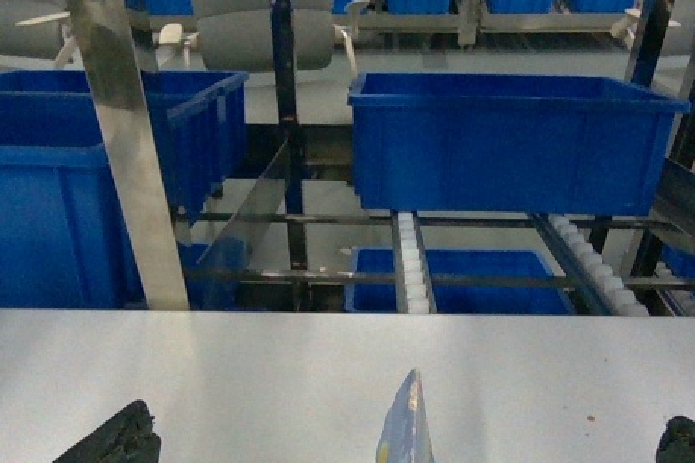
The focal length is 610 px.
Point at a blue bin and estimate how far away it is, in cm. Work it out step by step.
Position in the image: (574, 158)
Edge pixels: (354, 140), (665, 147)
Span in the image = sqrt((665 - 354)**2 + (147 - 140)**2) = 311 px
True span ~ 44.9 cm
Depth = focal length * true span / span in the image = 610 * 44.9 / 311 = 88.1 cm
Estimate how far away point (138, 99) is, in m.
0.423
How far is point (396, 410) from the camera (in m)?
0.255
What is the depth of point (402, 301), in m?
0.687
